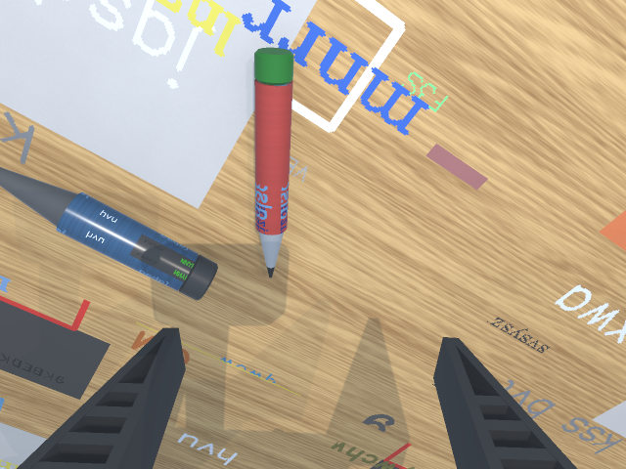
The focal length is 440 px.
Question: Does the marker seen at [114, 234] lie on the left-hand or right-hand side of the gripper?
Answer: Left, no doubt.

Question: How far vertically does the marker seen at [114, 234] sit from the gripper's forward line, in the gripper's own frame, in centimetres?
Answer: Moving 0.5 centimetres up aligns it.

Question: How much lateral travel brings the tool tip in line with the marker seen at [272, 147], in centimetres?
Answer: My estimate is 1.4 centimetres left.

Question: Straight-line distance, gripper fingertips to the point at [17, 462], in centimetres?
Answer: About 30.1 centimetres straight-line.

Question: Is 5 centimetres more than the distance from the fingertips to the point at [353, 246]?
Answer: no

